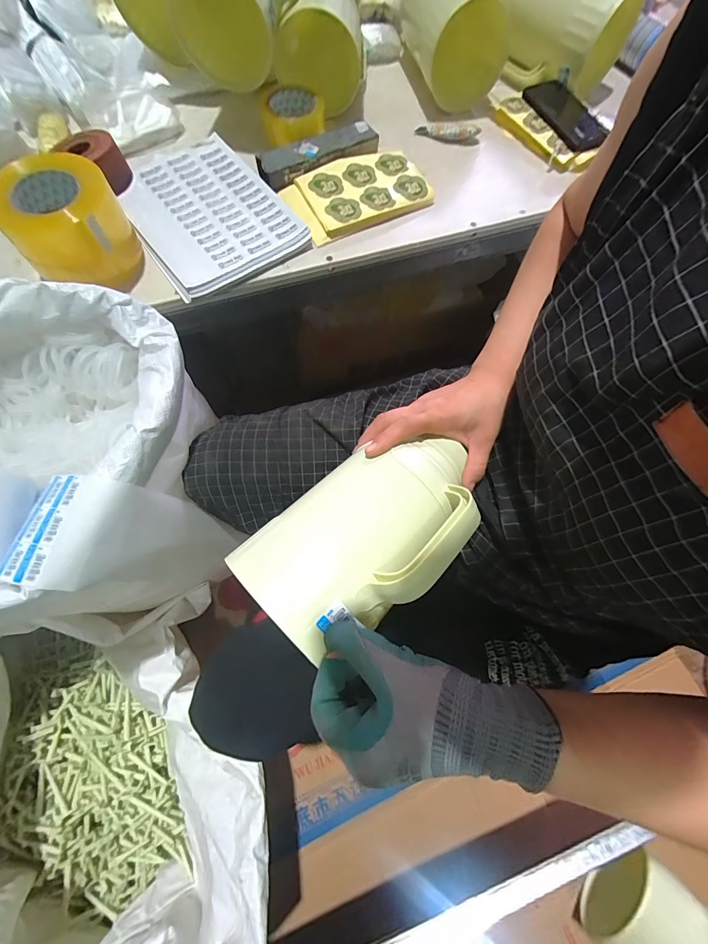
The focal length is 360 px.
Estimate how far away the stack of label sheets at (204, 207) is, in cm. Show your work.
Endpoints: (173, 145), (249, 277)
Physical size ≈ 23.8 cm
Apparent size = √((249 - 173)² + (277 - 145)²) = 152 px
Depth = focal length × physical size / apparent size = 360 × 23.8 / 152 = 56.4 cm
